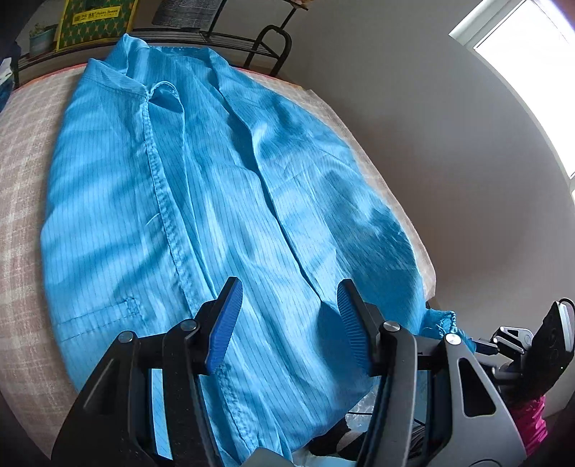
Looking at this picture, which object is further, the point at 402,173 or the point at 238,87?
the point at 402,173

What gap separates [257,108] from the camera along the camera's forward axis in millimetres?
342

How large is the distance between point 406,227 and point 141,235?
48.1cm

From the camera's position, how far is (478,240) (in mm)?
720

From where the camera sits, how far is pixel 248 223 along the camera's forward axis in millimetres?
218

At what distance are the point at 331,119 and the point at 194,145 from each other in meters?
0.410

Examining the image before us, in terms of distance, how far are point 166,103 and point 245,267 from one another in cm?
23.9

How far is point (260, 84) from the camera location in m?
0.381

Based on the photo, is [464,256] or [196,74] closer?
[196,74]

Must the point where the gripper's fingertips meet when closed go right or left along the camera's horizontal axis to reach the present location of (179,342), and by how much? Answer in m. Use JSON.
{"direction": "left", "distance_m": 0.037}

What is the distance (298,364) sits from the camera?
0.170 metres

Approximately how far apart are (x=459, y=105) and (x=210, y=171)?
1.037 metres

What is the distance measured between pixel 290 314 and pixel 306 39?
63.22 inches

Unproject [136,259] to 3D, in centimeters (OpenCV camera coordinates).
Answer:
(-11.7, 2.5, 13.9)

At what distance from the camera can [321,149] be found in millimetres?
367

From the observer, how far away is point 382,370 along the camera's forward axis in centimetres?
5.6

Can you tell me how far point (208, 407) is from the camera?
11.7 centimetres

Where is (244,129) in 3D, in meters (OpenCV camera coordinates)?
(-0.064, -0.140, 0.293)

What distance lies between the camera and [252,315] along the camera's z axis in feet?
0.573

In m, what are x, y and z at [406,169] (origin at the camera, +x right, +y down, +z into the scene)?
(0.570, -0.281, 0.943)

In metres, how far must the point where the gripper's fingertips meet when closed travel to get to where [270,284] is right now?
0.071

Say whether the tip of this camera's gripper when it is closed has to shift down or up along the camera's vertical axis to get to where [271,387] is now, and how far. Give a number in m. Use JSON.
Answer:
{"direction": "down", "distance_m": 0.096}

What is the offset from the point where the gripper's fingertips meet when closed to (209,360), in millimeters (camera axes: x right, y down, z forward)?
(-26, 9, -71)

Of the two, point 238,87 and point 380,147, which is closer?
point 238,87

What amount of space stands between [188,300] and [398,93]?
116.7 cm

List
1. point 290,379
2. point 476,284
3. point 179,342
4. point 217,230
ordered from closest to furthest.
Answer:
point 179,342, point 290,379, point 217,230, point 476,284

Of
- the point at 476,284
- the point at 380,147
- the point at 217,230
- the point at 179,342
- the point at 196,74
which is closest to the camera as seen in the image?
the point at 179,342
